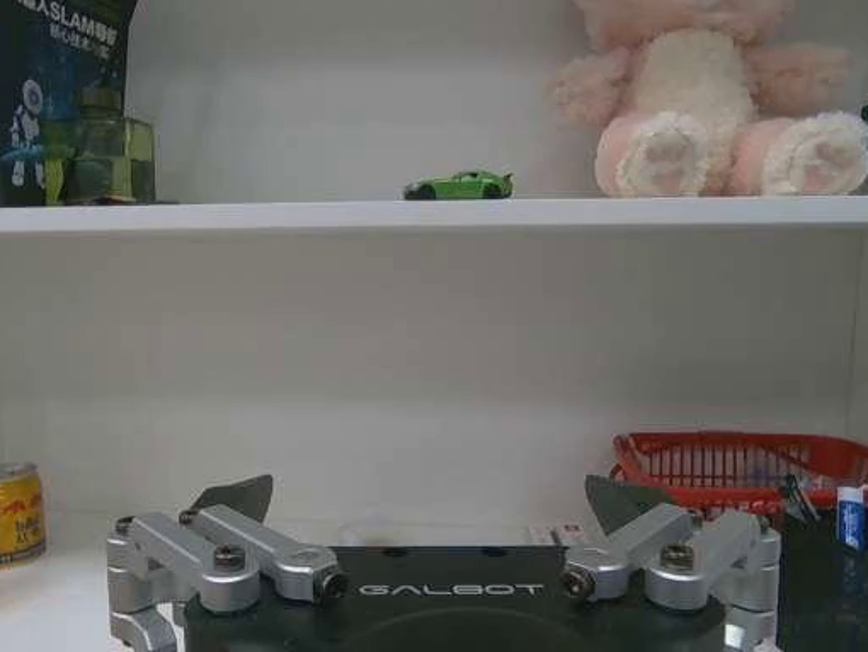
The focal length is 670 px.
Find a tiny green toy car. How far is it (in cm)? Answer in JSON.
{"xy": [458, 184], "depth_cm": 49.6}
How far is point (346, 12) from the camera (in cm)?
69.9
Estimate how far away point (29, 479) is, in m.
0.67
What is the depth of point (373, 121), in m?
0.71
